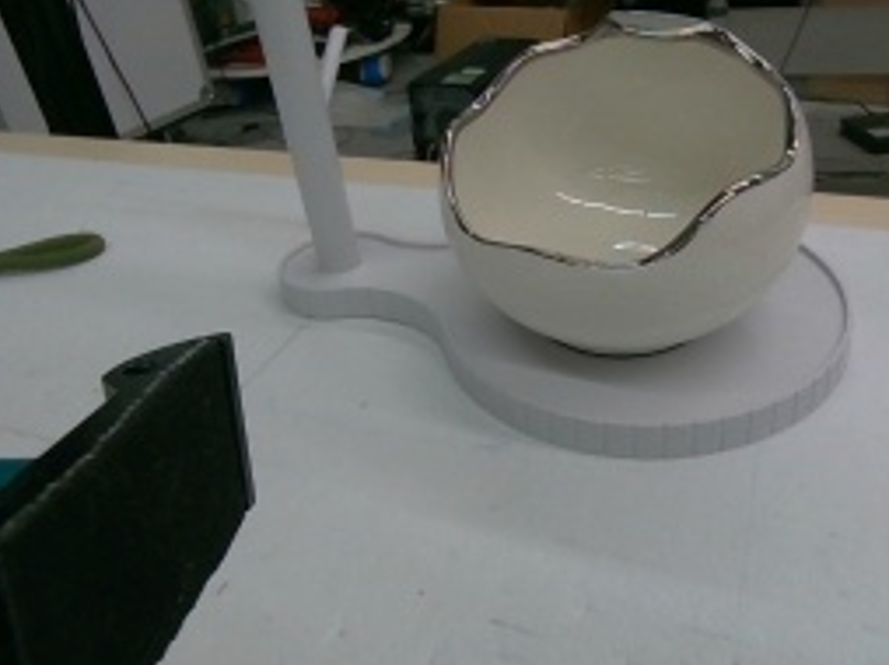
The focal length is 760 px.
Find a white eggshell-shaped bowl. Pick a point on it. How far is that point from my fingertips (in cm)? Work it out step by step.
Where the fingertips would meet: at (584, 376), depth ~ 11.2 cm
White eggshell-shaped bowl: at (631, 159), depth ~ 31.5 cm
Forward = object depth - fingertip depth = 31.5 - 11.2 = 20.3 cm
Right of the fingertips ~ 3.6 cm
Down from the fingertips ~ -7.8 cm
Total distance = sqrt(forward**2 + right**2 + down**2) = sqrt(20.3**2 + 3.6**2 + (-7.8)**2) = 22.0 cm
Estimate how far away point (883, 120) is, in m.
2.106
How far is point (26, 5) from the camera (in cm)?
111.1
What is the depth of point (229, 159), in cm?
56.6
